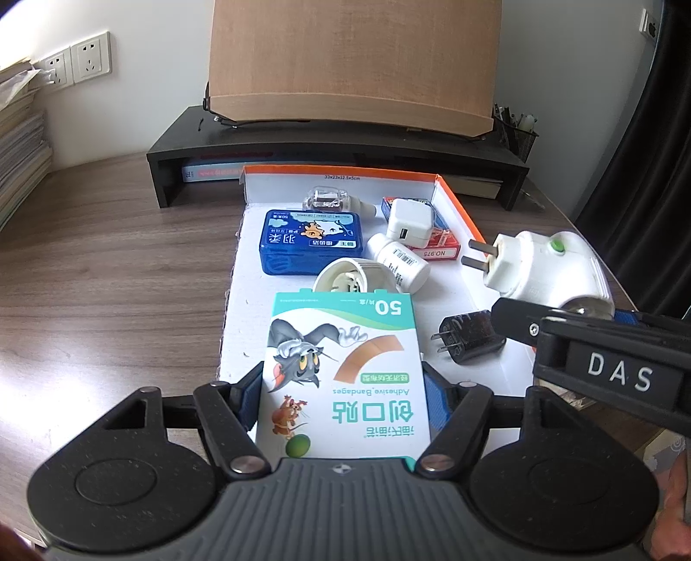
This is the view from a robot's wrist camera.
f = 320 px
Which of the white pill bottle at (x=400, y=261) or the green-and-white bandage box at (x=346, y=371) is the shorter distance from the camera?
The green-and-white bandage box.

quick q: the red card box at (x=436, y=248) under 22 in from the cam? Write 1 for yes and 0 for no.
1

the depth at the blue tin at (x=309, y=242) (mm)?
269 mm.

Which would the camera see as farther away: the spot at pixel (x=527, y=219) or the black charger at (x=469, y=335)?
The spot at pixel (x=527, y=219).

